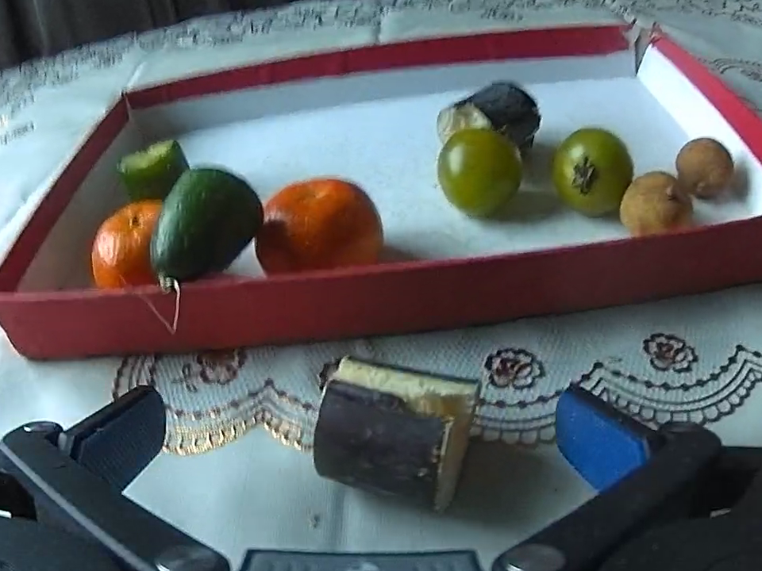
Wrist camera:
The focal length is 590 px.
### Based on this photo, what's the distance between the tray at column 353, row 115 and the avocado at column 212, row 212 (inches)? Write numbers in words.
six inches

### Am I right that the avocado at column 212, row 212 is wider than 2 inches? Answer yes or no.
no

